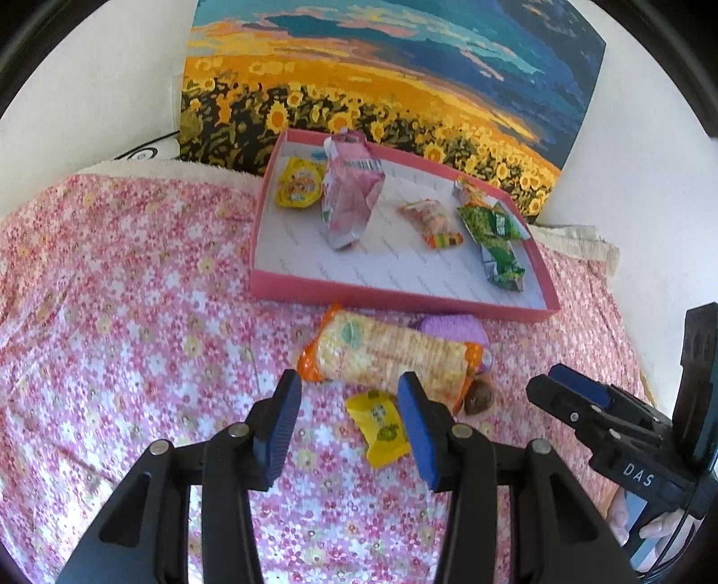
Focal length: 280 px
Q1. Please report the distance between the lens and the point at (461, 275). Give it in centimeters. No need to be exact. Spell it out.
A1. twenty-three centimetres

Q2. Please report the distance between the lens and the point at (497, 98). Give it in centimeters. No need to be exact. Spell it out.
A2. twenty-one centimetres

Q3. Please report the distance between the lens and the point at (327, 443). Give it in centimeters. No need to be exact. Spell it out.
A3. fourteen centimetres

